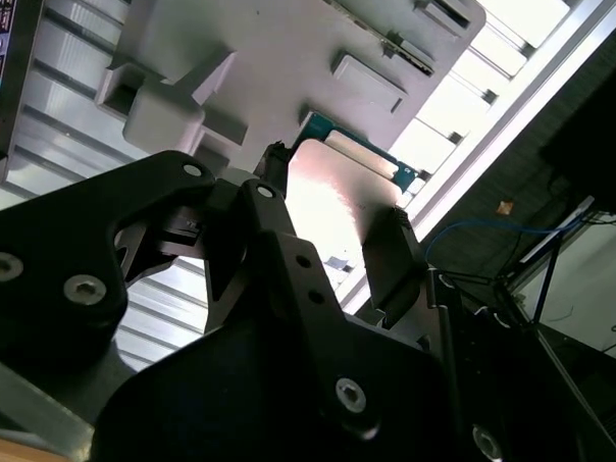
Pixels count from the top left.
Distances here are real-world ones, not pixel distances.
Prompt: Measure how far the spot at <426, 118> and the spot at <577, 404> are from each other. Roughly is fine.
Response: 265 mm

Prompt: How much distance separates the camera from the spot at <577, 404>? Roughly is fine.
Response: 92 mm

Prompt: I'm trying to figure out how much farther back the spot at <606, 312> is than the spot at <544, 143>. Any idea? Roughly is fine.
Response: 186 mm

